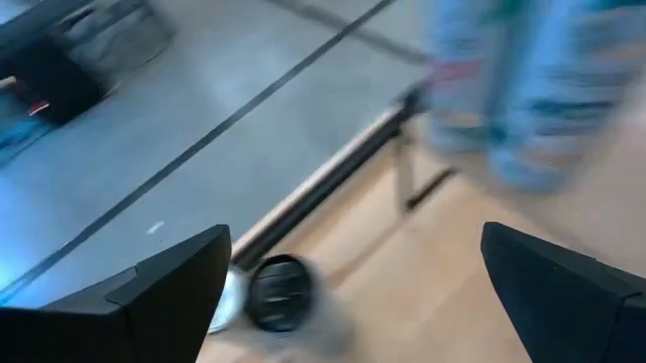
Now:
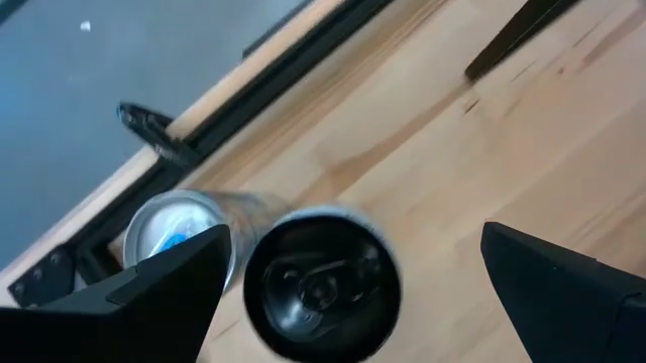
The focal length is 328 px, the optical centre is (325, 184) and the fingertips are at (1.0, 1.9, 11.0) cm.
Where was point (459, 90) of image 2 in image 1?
[397, 223]
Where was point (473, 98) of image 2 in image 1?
[411, 225]
